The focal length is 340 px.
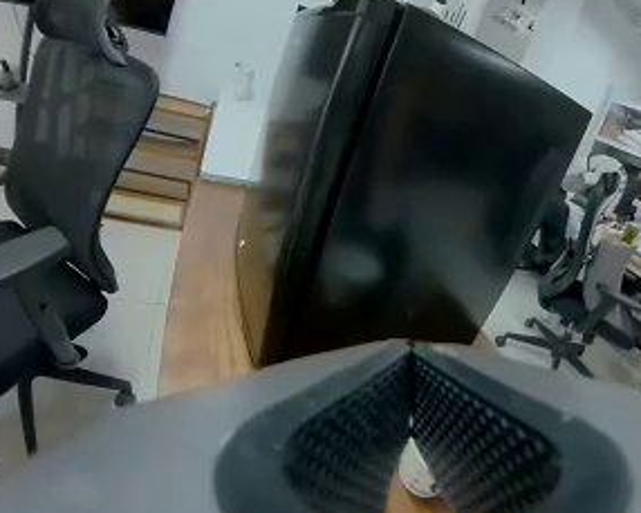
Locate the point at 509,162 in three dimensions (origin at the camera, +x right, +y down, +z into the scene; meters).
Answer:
(0.225, -0.108, 0.352)

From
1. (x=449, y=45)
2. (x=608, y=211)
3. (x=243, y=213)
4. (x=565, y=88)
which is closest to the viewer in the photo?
(x=449, y=45)

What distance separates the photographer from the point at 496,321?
1956mm

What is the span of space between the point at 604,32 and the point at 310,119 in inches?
132.62

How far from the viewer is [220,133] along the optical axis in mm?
1174

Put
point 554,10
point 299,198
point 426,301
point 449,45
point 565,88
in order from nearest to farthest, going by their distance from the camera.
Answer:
point 449,45
point 299,198
point 426,301
point 554,10
point 565,88

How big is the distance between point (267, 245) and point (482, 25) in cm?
206.1

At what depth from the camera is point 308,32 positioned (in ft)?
1.22

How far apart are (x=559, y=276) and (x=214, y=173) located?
1.60 metres

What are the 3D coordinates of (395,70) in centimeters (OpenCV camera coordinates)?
(6.1, -16.2, 26.1)

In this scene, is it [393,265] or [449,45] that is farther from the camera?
[393,265]

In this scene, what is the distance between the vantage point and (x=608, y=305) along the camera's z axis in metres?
1.19

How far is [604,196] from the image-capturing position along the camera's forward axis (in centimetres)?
121.3

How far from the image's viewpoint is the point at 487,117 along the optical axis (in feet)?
1.01

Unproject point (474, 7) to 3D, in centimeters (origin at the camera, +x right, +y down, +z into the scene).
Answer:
(88.0, -149.5, 153.8)

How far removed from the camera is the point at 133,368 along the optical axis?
1.19 metres

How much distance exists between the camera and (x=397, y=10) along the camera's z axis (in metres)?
0.23

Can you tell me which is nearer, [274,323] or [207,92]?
[274,323]

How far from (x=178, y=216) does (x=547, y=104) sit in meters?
1.90

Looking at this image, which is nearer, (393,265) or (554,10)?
(393,265)

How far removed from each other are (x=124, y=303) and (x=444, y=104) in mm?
1485

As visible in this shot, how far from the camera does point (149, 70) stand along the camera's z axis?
2.163 ft

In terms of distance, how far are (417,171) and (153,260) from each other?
5.219ft
